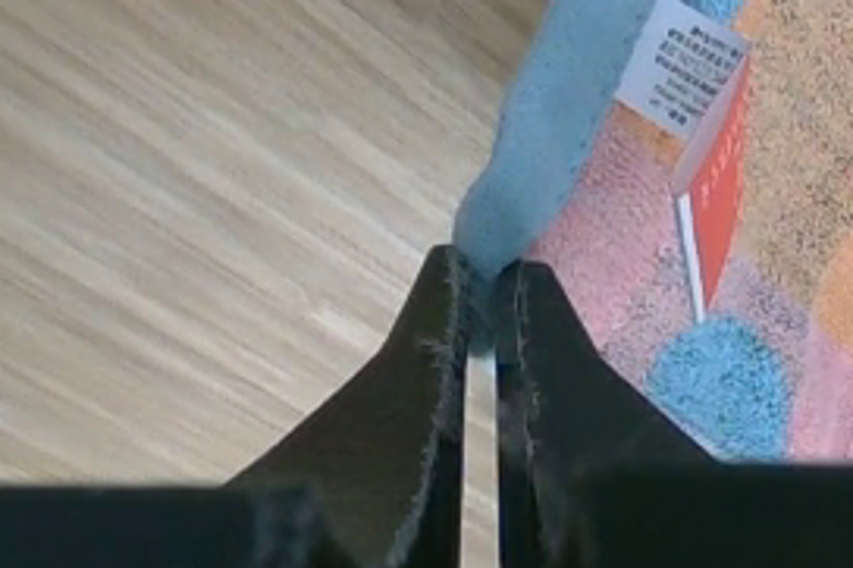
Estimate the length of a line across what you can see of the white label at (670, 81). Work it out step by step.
Real span ~ 1.8 cm
Endpoints: (650, 117), (707, 16)
Apparent span = sqrt((707 - 650)**2 + (117 - 16)**2) = 116 px
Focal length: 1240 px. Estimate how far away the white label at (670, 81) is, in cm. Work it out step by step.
Depth = focal length * real span / apparent span = 1240 * 1.8 / 116 = 19.2 cm
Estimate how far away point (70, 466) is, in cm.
22.7
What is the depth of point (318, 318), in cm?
22.4
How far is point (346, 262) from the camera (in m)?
0.221
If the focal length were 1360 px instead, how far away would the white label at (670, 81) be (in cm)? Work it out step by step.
Depth = focal length * real span / apparent span = 1360 * 1.8 / 116 = 21.1 cm
